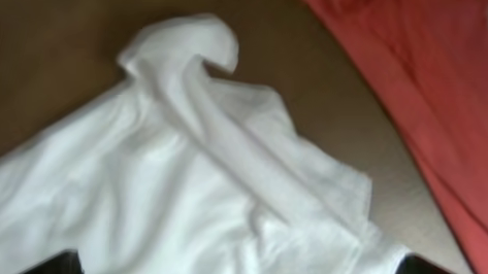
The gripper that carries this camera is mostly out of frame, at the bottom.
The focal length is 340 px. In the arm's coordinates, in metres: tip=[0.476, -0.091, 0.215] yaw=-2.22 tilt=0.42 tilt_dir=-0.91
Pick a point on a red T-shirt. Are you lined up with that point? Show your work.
Red T-shirt: at (432, 28)
Going straight down, the gripper lands at: (212, 178)
Offset right in the image ≈ 0.220 m
Offset up in the image ≈ 0.149 m
Image right, in the arm's axes = (cos(yaw), sin(yaw)) = (cos(-2.22), sin(-2.22)) = (-0.605, -0.797)
Image up, in the arm's axes = (-sin(yaw), cos(yaw)) = (0.797, -0.605)
Move = offset right × image right + offset up × image up = 0.220 × (-0.605, -0.797) + 0.149 × (0.797, -0.605) = (-0.014, -0.265) m
Target = tip + move = (0.476, -0.091) + (-0.014, -0.265) = (0.462, -0.356) m
Length of the move = √((-0.014)² + (-0.265)²) = 0.265 m
Lined up (within 0.02 m)? 0.265 ≥ 0.02, so no
